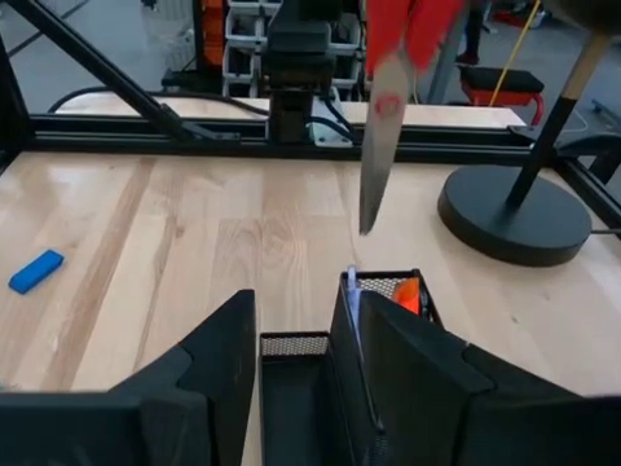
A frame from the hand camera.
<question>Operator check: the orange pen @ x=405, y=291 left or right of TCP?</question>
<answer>right</answer>
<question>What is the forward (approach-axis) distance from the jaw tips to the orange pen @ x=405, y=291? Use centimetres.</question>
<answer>13.6 centimeters</answer>
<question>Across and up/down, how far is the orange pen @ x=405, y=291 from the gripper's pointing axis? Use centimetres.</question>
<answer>right: 7.7 centimeters; down: 7.0 centimeters</answer>
